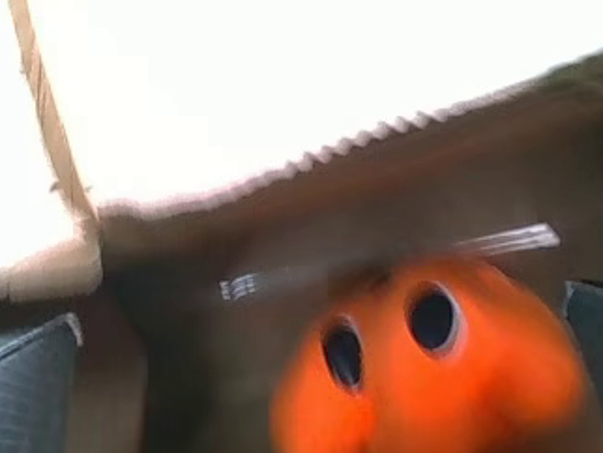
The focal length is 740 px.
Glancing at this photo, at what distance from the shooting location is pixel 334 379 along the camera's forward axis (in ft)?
0.595

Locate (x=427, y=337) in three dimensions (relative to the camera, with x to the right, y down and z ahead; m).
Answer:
(0.030, 0.027, 0.178)

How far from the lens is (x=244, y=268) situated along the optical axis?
22.9cm

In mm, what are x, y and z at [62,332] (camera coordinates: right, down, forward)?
(-32, 14, 97)

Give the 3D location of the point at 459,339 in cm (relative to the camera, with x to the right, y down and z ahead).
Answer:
(3.6, 2.6, 17.0)

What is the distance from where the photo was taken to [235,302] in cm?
22.8

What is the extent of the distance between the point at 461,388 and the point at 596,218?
0.214ft

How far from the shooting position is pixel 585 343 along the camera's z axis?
103 millimetres

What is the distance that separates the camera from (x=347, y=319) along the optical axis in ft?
0.623

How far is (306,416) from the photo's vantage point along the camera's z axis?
180 millimetres

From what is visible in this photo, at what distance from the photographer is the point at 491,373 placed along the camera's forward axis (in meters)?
0.166

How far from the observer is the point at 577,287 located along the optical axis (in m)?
0.106

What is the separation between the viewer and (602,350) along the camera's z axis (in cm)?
9.6
